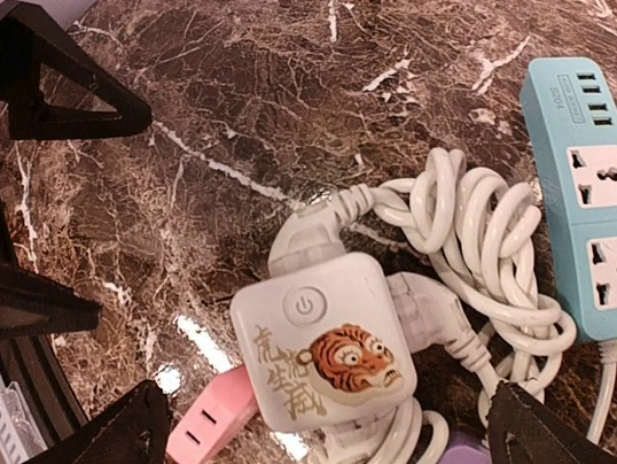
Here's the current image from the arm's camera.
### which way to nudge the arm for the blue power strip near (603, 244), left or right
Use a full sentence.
With the gripper as reference, the blue power strip near (603, 244) sits to the right.

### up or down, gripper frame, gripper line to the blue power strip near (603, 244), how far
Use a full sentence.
In the end effector frame, the vertical misalignment between the approach axis and the blue power strip near (603, 244) is 0.6 centimetres up.

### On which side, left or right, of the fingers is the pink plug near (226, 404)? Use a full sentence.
Relative to the end effector, the pink plug near (226, 404) falls on the left.

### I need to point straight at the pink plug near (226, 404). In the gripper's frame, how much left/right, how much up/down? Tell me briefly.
Move 3.9 centimetres left and 3.6 centimetres down.

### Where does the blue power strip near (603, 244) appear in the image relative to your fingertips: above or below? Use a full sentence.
In the image, the blue power strip near (603, 244) is above the fingertips.

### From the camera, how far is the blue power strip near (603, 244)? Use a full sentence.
The blue power strip near (603, 244) is at a depth of 15.5 centimetres.

